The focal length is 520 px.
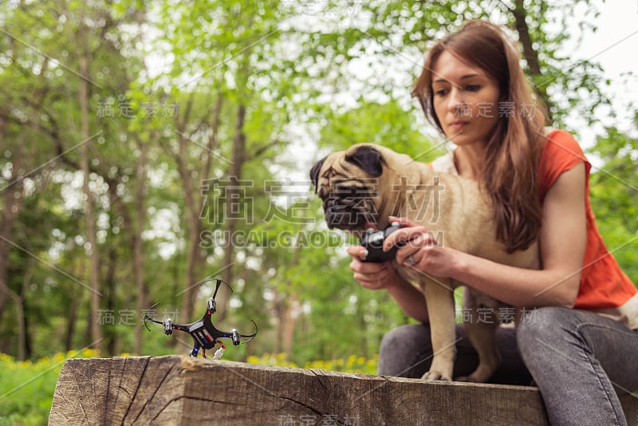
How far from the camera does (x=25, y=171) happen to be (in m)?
13.6

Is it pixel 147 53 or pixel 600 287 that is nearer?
pixel 600 287

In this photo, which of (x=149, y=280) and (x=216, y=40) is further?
(x=149, y=280)

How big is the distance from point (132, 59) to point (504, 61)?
36.8ft

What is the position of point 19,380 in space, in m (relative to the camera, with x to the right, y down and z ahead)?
(-3.35, 1.88, 5.77)

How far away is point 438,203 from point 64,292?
17375 mm

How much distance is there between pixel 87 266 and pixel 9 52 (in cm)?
708

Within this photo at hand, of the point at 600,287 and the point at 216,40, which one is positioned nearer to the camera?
the point at 600,287

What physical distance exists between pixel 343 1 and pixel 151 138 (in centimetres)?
663

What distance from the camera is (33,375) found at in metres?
6.01

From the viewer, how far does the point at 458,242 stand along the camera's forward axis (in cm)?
215

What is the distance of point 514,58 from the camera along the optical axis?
2.24 meters

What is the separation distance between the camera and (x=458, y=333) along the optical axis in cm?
245

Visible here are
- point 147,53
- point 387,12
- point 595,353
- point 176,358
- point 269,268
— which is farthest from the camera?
point 269,268

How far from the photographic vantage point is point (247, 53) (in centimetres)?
562

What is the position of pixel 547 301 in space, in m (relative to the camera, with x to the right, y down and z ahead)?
(0.89, 0.34, 2.00)

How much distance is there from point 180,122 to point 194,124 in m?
1.54

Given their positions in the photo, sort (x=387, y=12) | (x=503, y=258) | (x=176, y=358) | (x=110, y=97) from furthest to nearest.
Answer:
(x=110, y=97) → (x=387, y=12) → (x=503, y=258) → (x=176, y=358)

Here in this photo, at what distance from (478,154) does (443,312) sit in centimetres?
79

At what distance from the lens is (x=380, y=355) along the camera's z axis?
96.1 inches

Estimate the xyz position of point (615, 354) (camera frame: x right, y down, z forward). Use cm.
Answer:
(111, 53, 192)

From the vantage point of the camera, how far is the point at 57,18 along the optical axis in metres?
11.0

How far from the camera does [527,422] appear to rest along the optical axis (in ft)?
5.74
